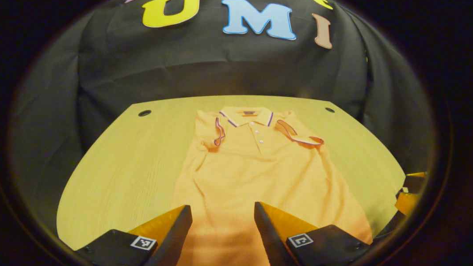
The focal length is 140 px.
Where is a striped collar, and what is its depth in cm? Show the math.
Location: (234, 112)
Endpoints: (225, 116), (272, 117)
Apparent size = √((272 - 225)² + (117 - 116)²) = 47 px
True size ≈ 15.6 cm
Depth = focal length · true size / apparent size = 140 · 15.6 / 47 = 46.5 cm
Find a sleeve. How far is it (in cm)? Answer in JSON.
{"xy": [208, 131], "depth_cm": 37.4}
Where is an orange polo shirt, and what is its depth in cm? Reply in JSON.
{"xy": [257, 160], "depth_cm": 29.1}
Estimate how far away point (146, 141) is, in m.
0.351
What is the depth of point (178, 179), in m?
0.248
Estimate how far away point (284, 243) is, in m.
0.064
